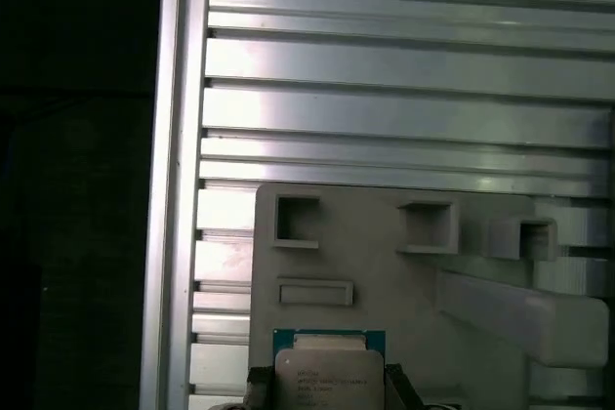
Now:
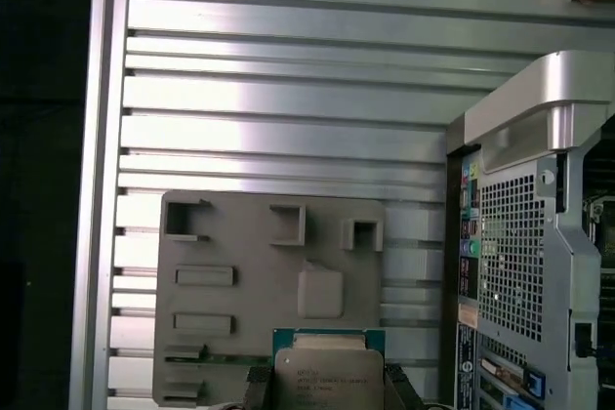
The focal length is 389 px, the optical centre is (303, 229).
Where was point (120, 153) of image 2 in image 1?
[201, 136]
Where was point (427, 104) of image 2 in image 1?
[584, 76]
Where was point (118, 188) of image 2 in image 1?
[199, 181]
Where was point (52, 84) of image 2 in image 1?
[70, 75]
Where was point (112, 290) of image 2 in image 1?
[192, 310]
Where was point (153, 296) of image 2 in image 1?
[245, 317]
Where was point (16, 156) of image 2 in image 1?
[31, 152]
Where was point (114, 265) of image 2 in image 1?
[194, 278]
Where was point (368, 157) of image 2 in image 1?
[512, 142]
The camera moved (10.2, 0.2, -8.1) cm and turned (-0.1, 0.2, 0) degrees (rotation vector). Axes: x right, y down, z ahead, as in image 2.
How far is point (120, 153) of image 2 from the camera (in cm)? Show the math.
Same point in image 1: (201, 136)
Lens distortion: small
Without the rotation = (201, 136) rotated by (0.1, -0.2, 0) degrees = (200, 135)
Disparity in x = 200 - 120 = 80 px
Pixels from centre = 200 - 303 = -103 px
Depth = (focal length × move right - pixels from centre × move ahead) / disparity = (389 × 10.2 - (-103) × (-8.1)) / 80 = (3967.8 - 834.3) / 80 = 3133.5 / 80 = 39.2 cm
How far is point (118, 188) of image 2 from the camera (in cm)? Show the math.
Same point in image 1: (199, 181)
Lens distortion: small
Without the rotation = (199, 181) rotated by (0.1, -0.2, 0) degrees = (198, 180)
Disparity in x = 198 - 118 = 80 px
Pixels from centre = 198 - 303 = -105 px
Depth = (focal length × move right - pixels from centre × move ahead) / disparity = (389 × 10.2 - (-105) × (-8.1)) / 80 = (3967.8 - 850.5) / 80 = 3117.3 / 80 = 39.0 cm
